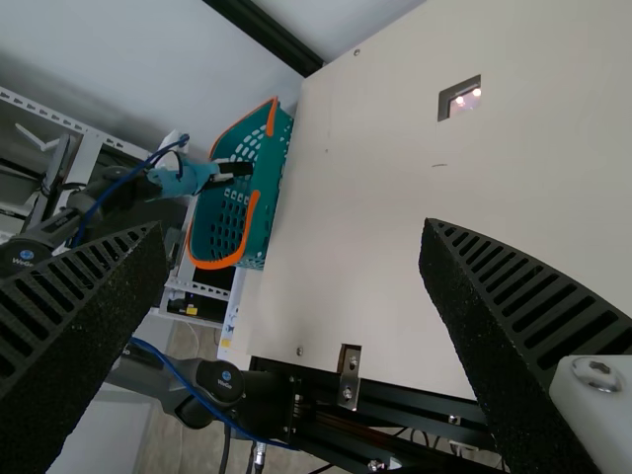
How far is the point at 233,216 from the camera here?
986 millimetres

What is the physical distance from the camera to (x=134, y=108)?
121.7cm

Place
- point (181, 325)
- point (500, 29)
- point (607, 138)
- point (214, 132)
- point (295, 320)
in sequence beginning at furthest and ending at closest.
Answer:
point (181, 325)
point (214, 132)
point (295, 320)
point (500, 29)
point (607, 138)

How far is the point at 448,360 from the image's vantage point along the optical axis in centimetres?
42.1

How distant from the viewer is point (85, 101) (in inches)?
48.07

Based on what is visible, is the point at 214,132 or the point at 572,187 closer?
the point at 572,187

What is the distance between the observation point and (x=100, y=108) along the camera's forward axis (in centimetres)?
124.7

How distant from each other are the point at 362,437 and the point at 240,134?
77.4 cm

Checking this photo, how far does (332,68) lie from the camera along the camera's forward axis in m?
0.797

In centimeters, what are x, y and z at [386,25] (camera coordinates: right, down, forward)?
(13.8, -41.9, 76.2)

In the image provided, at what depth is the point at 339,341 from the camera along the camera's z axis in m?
0.551

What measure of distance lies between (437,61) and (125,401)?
269.0 cm

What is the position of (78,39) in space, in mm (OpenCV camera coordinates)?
(-591, -490, 950)

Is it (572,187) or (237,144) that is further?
(237,144)

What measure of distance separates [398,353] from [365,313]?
0.251ft

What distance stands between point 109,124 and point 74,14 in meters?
0.512

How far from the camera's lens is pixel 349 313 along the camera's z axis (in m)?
0.553

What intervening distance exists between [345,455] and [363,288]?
0.218 meters

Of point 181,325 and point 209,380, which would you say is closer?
point 209,380

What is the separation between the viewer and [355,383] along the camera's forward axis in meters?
0.510

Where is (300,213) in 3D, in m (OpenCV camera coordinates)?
(-0.030, -0.042, 0.722)

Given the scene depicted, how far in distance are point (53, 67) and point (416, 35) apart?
1.016 meters

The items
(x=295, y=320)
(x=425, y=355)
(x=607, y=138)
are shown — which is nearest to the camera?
(x=607, y=138)
